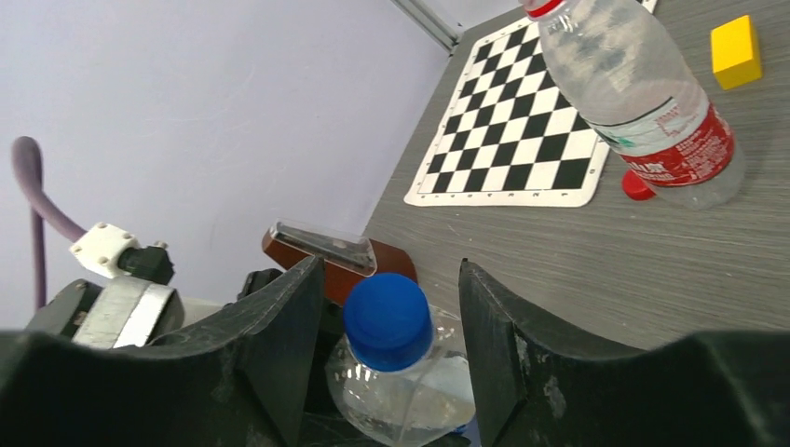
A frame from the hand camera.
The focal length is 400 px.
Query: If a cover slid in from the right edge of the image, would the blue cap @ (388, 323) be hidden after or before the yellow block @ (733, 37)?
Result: after
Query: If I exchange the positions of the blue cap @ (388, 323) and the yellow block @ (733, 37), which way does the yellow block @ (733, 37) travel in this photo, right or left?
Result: left
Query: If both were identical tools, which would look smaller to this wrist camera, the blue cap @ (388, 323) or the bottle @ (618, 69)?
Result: the bottle
